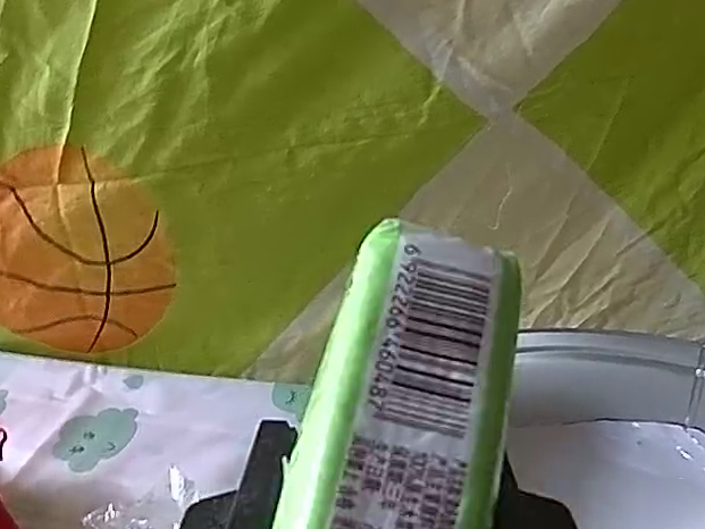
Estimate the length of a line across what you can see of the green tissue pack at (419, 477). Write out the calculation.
Actual size ≈ 2.7 cm
Edges: (293, 451), (495, 493)
Size in the image = √((495 - 293)² + (493 - 451)²) = 206 px
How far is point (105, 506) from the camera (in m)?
0.310
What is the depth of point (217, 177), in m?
0.371
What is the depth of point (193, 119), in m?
0.355
